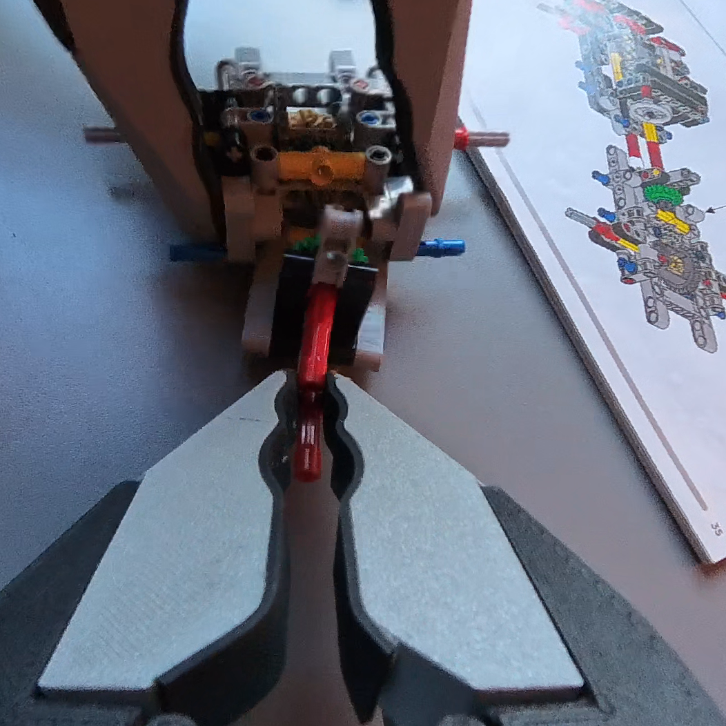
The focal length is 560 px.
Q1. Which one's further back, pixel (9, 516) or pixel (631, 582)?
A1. Pixel (631, 582).

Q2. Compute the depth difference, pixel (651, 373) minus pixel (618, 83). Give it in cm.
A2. -5.3 centimeters.

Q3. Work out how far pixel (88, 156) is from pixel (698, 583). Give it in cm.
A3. 22.9 centimeters.

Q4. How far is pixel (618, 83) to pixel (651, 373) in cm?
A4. 12.2 centimeters.

